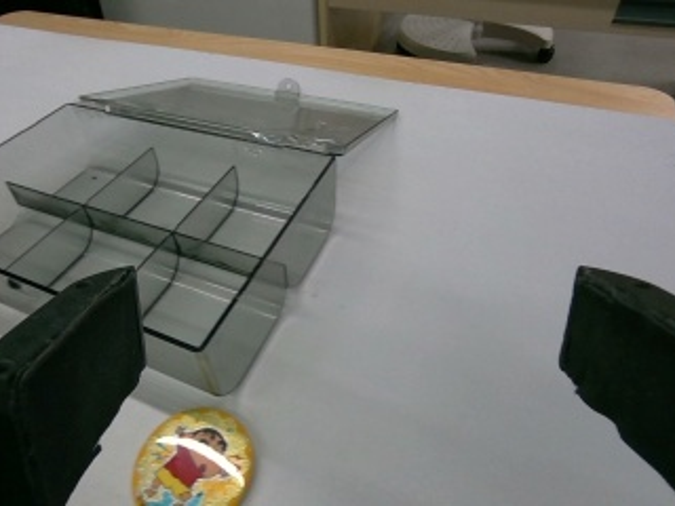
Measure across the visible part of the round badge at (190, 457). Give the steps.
Physical size ≈ 4.3 cm
Opposite edges: (138, 457), (252, 457)
Apparent size = 252 - 138 = 114 px
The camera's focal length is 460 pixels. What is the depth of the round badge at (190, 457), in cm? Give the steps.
Distance from the camera = focal length * physical size / apparent size = 460 * 4.3 / 114 = 17.4 cm
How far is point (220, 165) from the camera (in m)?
0.264
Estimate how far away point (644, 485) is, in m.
0.155
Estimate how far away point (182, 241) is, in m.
0.224
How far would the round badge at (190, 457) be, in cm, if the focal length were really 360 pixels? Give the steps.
Distance from the camera = focal length * physical size / apparent size = 360 * 4.3 / 114 = 13.6 cm
